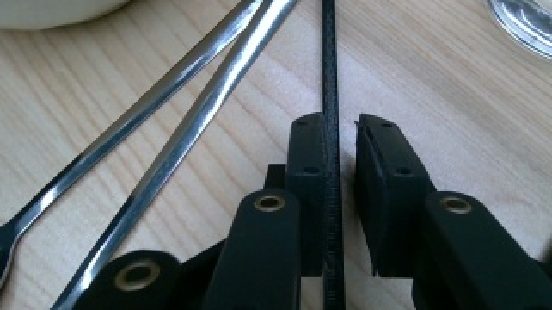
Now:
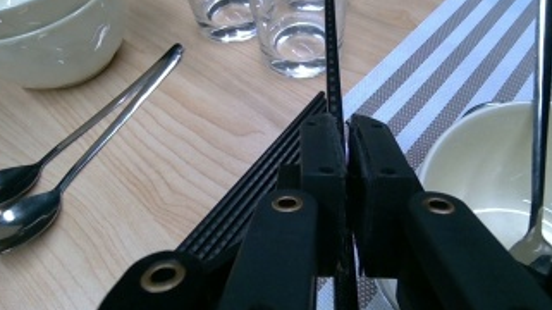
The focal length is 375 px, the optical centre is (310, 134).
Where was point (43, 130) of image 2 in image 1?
[17, 131]
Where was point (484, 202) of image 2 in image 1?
out of view
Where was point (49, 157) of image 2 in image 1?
[31, 214]
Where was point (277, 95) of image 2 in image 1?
[537, 105]
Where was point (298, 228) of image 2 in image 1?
on the gripper
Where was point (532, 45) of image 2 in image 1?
out of view
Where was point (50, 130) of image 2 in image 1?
[33, 133]
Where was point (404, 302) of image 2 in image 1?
on the gripper
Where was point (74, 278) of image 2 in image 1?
out of view
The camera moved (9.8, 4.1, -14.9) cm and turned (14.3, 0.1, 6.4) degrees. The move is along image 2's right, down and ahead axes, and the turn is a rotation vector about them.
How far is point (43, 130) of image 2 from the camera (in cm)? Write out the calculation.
Same point in image 1: (17, 131)
Lens distortion: small
With the camera's turn undone = (17, 131) rotated by (-14.3, -0.1, -6.4) degrees = (11, 261)
Shift in y = 261 - 130 = 131 px
Pixels from centre = 261 - 134 = 127 px
Depth = (focal length * move down - pixels from centre * move ahead) / shift = (375 * 4.1 - 127 * (-14.9)) / 131 = (1537.5 - (-1892.3)) / 131 = 3429.8 / 131 = 26.2 cm
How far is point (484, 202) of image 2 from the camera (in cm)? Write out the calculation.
Same point in image 1: out of view, so can't triangulate
Depth by eye ≈ 19.5 cm
